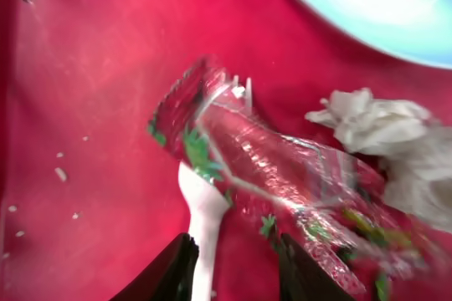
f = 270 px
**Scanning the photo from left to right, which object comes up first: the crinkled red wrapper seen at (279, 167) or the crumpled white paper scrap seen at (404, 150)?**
the crinkled red wrapper

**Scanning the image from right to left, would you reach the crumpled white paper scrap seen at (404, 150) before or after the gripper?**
before

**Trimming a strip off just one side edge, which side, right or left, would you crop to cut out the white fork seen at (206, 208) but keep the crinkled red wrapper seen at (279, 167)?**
left

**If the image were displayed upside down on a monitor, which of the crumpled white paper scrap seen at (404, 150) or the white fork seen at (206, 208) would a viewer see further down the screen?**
the crumpled white paper scrap

